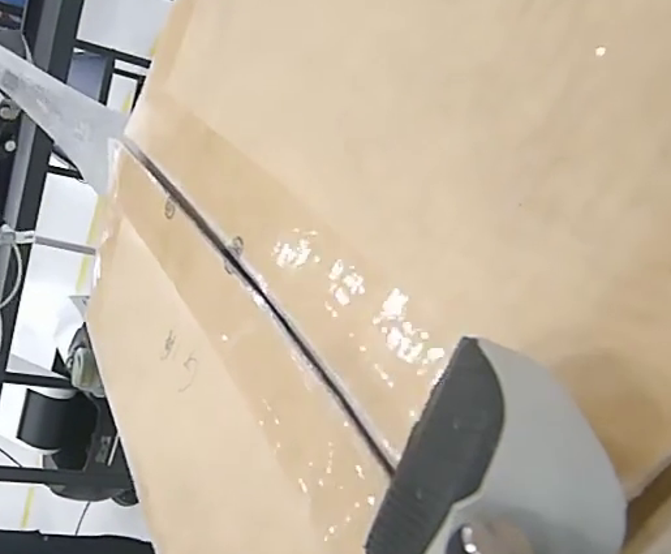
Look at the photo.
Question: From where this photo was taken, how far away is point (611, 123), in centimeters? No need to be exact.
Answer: 12 cm

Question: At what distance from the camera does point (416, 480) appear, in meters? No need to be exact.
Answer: 0.09 m

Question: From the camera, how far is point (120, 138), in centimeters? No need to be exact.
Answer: 34 cm

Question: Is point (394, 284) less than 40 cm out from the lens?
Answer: Yep

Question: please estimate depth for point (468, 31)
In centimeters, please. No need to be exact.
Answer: 15 cm

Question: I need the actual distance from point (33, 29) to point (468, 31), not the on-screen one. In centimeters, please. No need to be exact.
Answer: 101 cm

